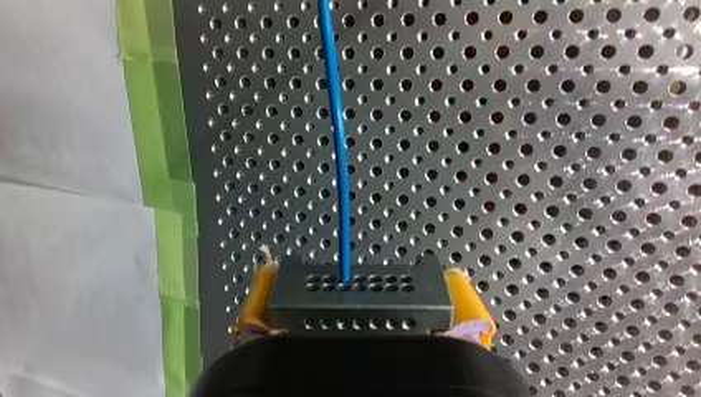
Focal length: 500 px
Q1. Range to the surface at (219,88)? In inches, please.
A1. 14.7 inches

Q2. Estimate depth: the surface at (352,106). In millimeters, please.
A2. 350 millimeters

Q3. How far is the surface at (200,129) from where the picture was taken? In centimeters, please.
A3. 38.9 centimeters

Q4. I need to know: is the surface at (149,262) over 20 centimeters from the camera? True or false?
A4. true

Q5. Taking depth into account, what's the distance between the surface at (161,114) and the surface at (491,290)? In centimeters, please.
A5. 28.8 centimeters

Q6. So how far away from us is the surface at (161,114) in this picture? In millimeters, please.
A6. 396 millimeters

